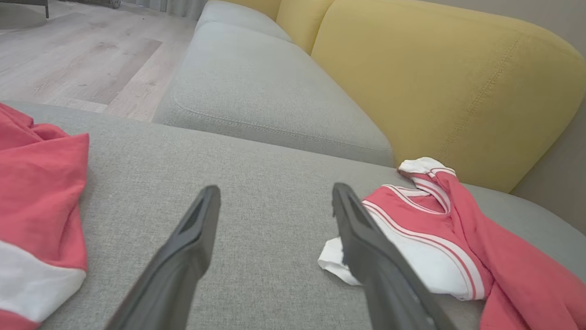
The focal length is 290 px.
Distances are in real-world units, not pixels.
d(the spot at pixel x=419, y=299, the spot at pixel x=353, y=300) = 189 mm
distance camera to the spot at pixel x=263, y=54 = 983 mm
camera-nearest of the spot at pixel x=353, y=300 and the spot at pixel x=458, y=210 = The spot at pixel x=353, y=300
